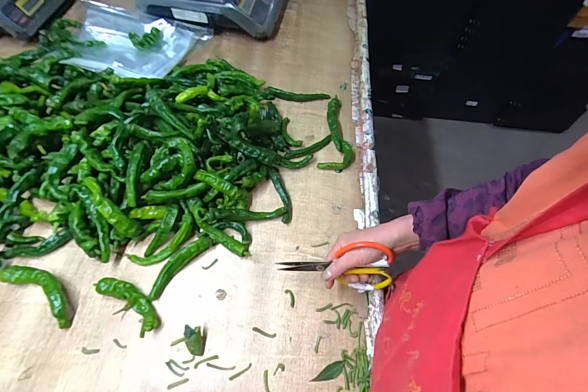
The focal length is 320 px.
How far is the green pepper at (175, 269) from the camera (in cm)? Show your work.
Opposite edges: (148, 296), (209, 236)
Actual size ≈ 14.2 cm
Apparent size = √((209 - 148)² + (296 - 236)²) = 86 px
Depth = focal length · actual size / apparent size = 320 · 14.2 / 86 = 52.8 cm
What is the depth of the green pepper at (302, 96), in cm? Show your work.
Opposite edges: (264, 90), (330, 99)
Actual size ≈ 15.5 cm
Apparent size = √((330 - 264)² + (99 - 90)²) = 67 px
Depth = focal length · actual size / apparent size = 320 · 15.5 / 67 = 74.0 cm
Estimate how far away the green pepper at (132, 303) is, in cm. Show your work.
Opposite edges: (102, 278), (156, 328)
Actual size ≈ 11.6 cm
Apparent size = √((156 - 102)² + (328 - 278)²) = 74 px
Depth = focal length · actual size / apparent size = 320 · 11.6 / 74 = 50.2 cm
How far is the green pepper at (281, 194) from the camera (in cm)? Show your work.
Opposite edges: (274, 167), (289, 222)
Actual size ≈ 11.1 cm
Apparent size = √((289 - 274)² + (222 - 167)²) = 57 px
Depth = focal length · actual size / apparent size = 320 · 11.1 / 57 = 62.3 cm
